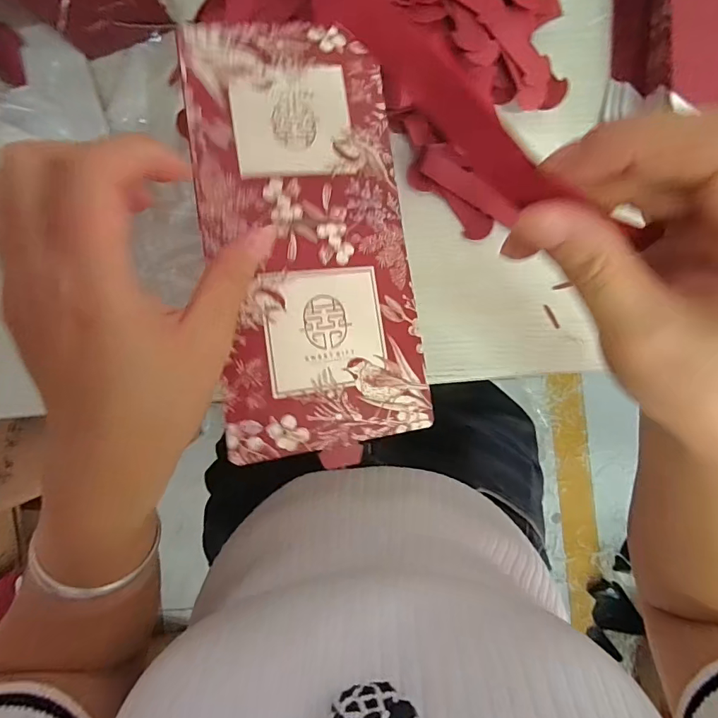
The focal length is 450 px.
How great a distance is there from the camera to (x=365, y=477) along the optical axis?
35.5cm

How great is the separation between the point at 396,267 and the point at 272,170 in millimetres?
76

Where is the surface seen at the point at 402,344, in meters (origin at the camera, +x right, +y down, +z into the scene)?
(0.021, -0.008, 0.224)

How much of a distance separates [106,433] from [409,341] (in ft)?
0.453

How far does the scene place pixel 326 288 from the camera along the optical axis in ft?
0.692

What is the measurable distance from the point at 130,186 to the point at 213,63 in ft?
0.396

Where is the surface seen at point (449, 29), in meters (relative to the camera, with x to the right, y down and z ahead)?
(0.052, -0.190, 0.249)

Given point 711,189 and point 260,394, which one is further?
point 260,394

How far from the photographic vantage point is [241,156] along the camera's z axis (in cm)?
20.2

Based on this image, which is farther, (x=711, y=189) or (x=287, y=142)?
(x=287, y=142)

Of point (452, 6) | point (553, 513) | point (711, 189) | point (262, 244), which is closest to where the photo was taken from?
point (711, 189)

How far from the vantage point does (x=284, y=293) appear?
203mm

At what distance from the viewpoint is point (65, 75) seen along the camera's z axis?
0.269m

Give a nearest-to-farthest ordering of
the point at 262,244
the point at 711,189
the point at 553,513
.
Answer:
the point at 711,189, the point at 262,244, the point at 553,513

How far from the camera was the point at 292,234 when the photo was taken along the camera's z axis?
8.12 inches

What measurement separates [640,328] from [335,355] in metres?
0.121

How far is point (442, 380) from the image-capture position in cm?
29.6

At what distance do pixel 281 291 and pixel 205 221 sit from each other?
1.79 inches

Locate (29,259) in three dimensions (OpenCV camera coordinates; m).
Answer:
(-0.101, -0.030, 0.131)

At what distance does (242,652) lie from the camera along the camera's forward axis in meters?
0.215

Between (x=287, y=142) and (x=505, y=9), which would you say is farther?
(x=505, y=9)

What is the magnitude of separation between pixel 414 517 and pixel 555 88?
29.7cm

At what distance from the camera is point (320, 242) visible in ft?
0.693
